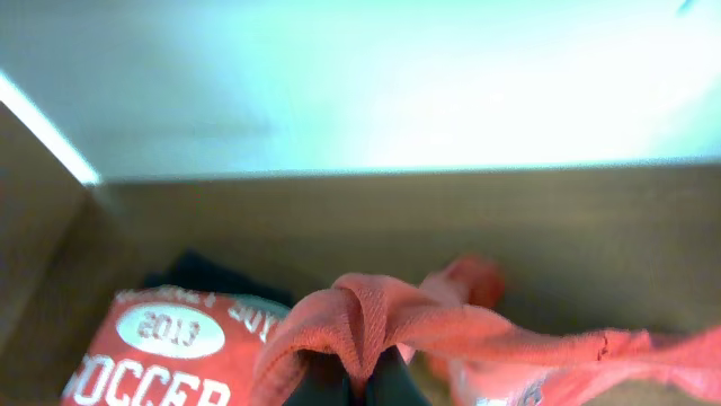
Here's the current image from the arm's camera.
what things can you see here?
there's reddish fabric with white soccer lettering, something dark behind it, dark gripper tips at the bottom, and a brownish surface with a bright pale blue area above.
Can you see whether pixel (73, 28) or pixel (208, 248) is farther from the camera? Reply in plain English.
Pixel (208, 248) is more distant.
Estimate how far from the lens pixel (83, 103) is. Reply in plain English.
Its depth is about 0.632 meters.
How far is pixel (475, 44) beyond the red shirt @ (158, 355) as seen from the camera? Reply in plain English.
Just about 0.114 meters.
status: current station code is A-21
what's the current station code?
the current station code is A-21.
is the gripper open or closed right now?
it looks closed, with its tips pinched together.
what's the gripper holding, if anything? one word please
fabric
